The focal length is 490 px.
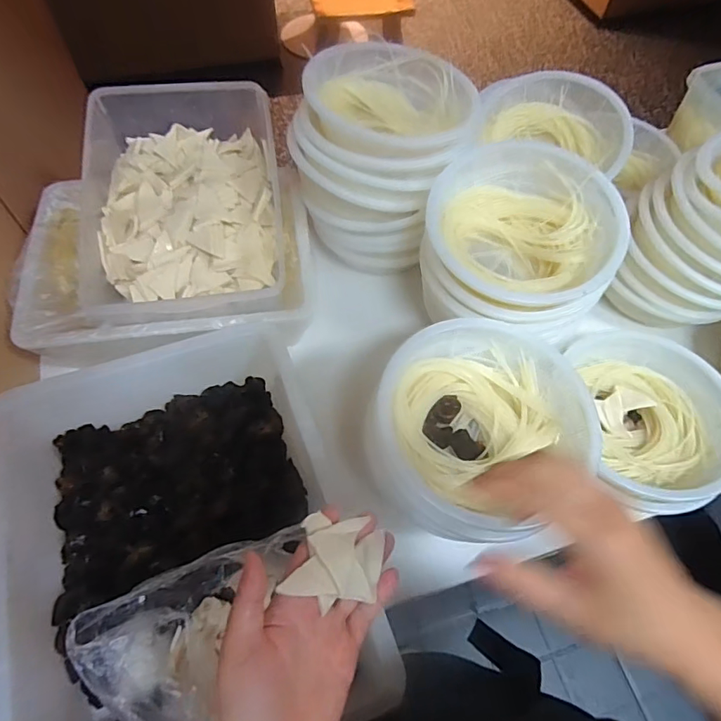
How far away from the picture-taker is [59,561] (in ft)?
1.440

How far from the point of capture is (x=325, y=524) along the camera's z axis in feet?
1.074

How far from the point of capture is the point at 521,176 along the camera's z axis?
0.512 m

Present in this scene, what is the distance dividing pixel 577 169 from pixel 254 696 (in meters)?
0.508

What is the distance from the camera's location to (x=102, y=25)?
1.722m

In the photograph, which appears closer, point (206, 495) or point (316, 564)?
point (316, 564)

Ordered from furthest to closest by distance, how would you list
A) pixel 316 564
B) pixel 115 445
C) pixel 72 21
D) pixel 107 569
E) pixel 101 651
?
pixel 72 21 → pixel 115 445 → pixel 107 569 → pixel 101 651 → pixel 316 564

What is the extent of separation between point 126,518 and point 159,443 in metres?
0.076

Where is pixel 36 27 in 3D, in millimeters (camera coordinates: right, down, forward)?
(-598, -615, 907)

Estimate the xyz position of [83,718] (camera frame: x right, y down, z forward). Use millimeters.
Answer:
(-223, 288, 395)

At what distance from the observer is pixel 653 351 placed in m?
0.547

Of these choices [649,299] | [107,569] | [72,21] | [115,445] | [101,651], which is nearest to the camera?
[101,651]

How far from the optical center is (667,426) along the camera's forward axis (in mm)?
517

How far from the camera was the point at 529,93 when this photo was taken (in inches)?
25.59

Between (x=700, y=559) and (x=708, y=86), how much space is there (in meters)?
0.841

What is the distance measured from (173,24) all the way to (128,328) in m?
1.893

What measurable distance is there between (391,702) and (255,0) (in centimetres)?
238.0

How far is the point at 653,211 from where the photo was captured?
1.801ft

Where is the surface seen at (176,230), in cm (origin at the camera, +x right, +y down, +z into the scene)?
(-20.0, -14.0, 53.2)

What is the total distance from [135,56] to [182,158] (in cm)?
164.9

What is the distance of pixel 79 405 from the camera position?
49.8 centimetres

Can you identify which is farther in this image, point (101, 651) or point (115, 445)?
point (115, 445)

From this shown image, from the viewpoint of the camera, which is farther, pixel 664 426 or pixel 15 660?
pixel 664 426
